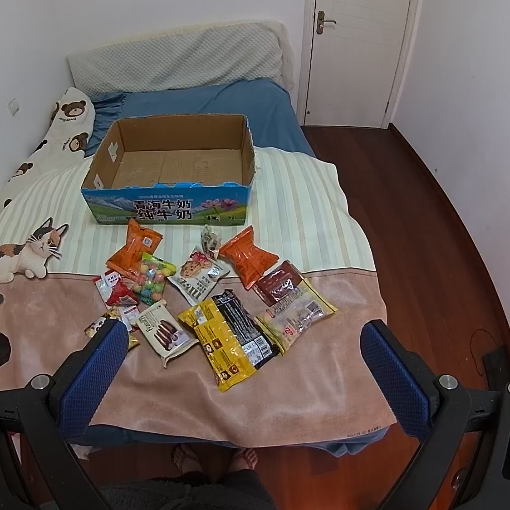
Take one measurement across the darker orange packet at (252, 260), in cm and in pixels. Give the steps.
Real size ~ 8.5 cm
Edges: (233, 238), (263, 274)
Size in the image = sqrt((263 - 233)**2 + (274 - 238)**2) = 47 px
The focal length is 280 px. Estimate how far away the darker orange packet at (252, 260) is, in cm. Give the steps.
Distance from the camera = focal length * real size / size in the image = 280 * 8.5 / 47 = 50.6 cm
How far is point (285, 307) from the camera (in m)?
0.450
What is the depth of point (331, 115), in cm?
201.6
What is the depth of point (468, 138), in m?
1.240
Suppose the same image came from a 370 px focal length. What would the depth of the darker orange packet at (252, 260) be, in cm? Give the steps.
Distance from the camera = focal length * real size / size in the image = 370 * 8.5 / 47 = 66.9 cm
